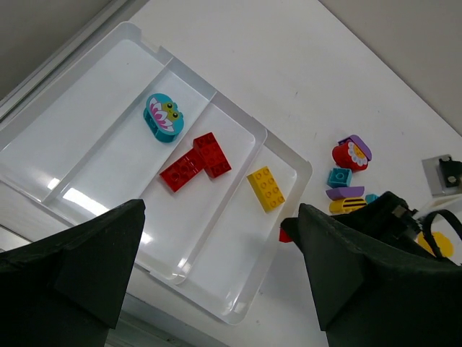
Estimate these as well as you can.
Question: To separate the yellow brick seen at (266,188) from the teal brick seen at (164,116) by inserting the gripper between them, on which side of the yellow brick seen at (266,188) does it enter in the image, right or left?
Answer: left

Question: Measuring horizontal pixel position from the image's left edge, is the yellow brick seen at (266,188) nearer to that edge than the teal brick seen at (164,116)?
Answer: no

